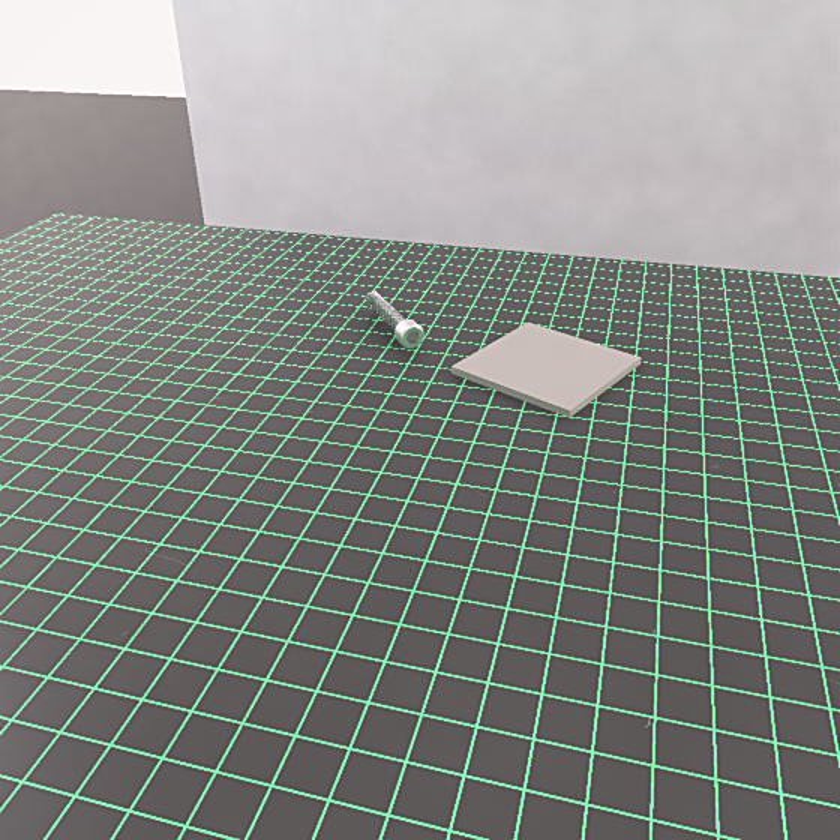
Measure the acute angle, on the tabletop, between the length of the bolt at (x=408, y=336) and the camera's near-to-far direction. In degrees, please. 24 degrees
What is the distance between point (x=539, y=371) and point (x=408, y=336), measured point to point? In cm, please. 10.1 cm
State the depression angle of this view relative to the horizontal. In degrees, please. 31 degrees
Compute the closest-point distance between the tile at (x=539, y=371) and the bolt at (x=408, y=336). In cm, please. 4.0 cm
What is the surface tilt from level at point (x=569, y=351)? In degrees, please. 0 degrees
